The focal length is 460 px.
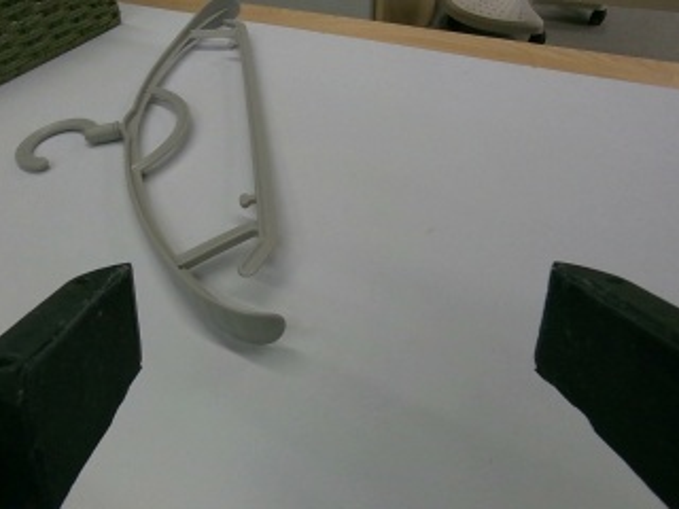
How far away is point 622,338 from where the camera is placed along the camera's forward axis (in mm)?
80

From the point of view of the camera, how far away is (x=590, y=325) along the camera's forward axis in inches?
3.38

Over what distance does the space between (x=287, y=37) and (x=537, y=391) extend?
393 mm

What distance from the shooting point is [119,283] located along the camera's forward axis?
0.082 metres

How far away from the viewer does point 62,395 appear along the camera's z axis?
64 millimetres

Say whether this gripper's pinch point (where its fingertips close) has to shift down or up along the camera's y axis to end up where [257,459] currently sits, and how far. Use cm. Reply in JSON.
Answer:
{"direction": "down", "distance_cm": 7.5}

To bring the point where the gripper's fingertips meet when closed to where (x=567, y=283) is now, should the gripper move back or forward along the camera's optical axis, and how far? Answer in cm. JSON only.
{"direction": "back", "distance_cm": 2.2}

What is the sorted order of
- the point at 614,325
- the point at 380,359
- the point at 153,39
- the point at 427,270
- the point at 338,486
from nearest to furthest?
1. the point at 614,325
2. the point at 338,486
3. the point at 380,359
4. the point at 427,270
5. the point at 153,39

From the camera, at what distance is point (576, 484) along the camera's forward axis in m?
0.176

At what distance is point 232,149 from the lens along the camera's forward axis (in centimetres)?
32.5

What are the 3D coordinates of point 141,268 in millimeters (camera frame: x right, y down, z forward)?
(-112, 8, 251)

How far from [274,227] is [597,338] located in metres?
0.184

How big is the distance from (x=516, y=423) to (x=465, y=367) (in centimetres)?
2.9

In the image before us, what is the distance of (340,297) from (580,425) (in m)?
0.114

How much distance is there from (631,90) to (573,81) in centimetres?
3.9

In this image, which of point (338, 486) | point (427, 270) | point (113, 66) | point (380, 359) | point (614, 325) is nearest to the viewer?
point (614, 325)

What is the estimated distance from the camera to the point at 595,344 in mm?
85

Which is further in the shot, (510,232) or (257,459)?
(510,232)

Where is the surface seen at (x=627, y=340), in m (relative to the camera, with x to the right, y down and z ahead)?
(0.046, 0.014, 0.079)

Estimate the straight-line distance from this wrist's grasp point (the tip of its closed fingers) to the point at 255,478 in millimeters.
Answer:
107

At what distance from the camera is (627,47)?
1729 millimetres

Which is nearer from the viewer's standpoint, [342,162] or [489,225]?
[489,225]

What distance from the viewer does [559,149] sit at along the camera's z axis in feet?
1.042

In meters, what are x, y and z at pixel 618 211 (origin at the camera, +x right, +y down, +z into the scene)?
(0.157, -0.025, 0.276)

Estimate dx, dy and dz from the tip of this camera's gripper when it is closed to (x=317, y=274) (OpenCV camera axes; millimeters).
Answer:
(-11, 4, 134)

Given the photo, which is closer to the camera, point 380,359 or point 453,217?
point 380,359

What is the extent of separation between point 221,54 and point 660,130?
0.361 m
